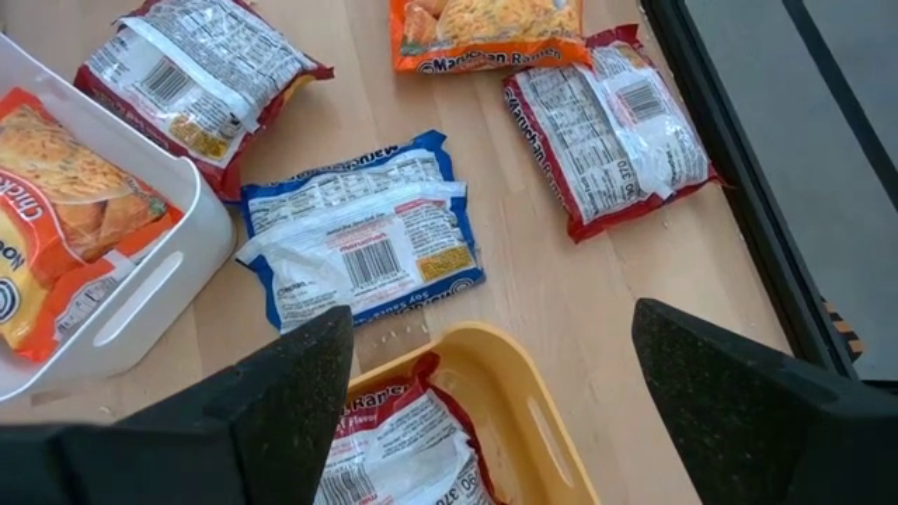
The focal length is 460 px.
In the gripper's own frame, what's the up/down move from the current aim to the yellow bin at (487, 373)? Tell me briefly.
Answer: A correction of 10.9 cm down.
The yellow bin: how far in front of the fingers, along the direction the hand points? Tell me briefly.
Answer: 13.4 cm from the fingertips.
